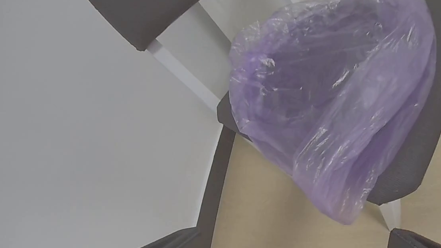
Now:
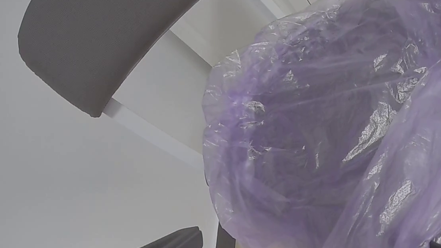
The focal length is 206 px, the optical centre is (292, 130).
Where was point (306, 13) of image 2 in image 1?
[314, 2]
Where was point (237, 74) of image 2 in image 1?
[256, 39]
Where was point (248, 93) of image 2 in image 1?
[264, 51]
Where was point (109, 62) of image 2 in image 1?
[162, 10]
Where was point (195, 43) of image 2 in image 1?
[215, 12]
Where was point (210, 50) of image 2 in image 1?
[227, 21]
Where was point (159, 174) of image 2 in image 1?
[164, 123]
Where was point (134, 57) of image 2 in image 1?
[181, 11]
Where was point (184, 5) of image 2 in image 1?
out of view
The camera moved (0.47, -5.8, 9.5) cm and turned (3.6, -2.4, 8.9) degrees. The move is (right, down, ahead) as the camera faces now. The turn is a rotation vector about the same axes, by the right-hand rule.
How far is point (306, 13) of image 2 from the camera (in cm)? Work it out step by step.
Same point in image 1: (314, 2)
Lens distortion: too large to triangulate
Estimated depth: about 26.8 cm
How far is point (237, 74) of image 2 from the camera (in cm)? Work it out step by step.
Same point in image 1: (256, 39)
Lens distortion: too large to triangulate
Estimated depth: about 26.3 cm
